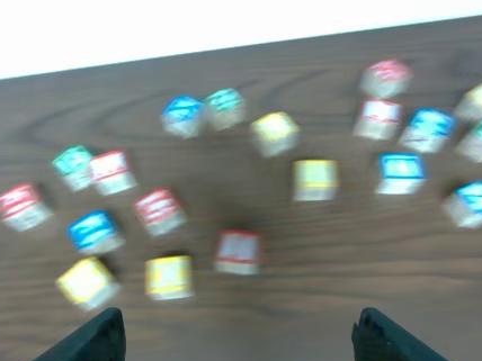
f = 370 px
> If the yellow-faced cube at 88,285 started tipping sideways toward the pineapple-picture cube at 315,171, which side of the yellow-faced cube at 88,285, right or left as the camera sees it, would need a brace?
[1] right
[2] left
1
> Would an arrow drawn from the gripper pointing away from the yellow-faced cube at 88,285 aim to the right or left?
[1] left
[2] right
2
